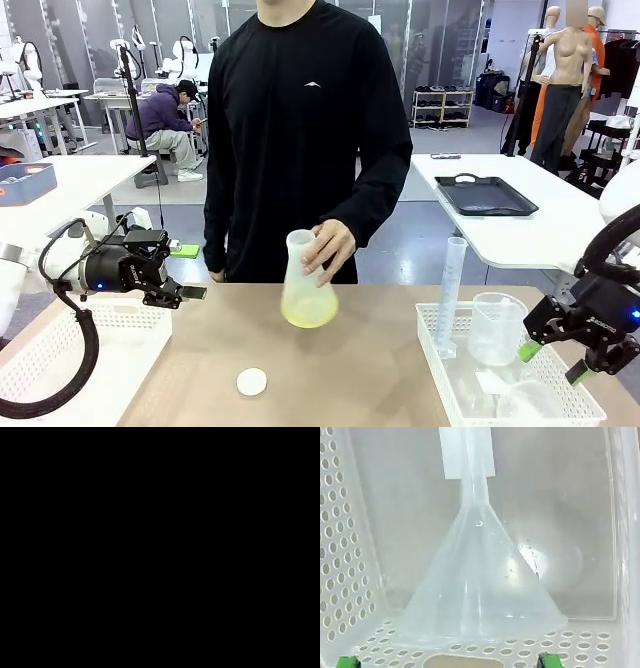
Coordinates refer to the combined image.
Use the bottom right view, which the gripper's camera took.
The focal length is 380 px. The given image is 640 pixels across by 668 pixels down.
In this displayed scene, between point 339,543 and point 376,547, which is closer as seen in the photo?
point 339,543

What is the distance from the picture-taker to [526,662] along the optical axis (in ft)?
0.73

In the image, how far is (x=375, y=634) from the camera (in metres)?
0.28

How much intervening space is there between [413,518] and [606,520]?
136 millimetres

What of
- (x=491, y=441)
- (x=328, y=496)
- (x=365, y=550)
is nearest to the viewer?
(x=491, y=441)

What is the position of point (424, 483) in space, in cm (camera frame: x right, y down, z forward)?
(-3.8, -4.5, 26.0)

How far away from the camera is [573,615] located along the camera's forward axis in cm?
25.3

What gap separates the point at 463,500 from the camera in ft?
0.83

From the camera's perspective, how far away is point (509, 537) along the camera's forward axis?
0.25 m

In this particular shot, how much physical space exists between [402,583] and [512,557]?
3.71 inches

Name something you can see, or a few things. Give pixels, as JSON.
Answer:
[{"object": "clear funnel", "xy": [480, 578]}]

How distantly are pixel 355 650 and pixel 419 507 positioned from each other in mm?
116

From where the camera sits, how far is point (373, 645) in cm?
26.3

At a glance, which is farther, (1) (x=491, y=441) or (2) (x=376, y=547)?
(2) (x=376, y=547)

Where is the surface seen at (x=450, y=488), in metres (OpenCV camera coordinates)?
(-0.019, -0.040, 0.255)

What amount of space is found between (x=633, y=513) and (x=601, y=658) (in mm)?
101

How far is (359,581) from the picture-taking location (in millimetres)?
280

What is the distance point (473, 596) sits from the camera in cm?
27.5
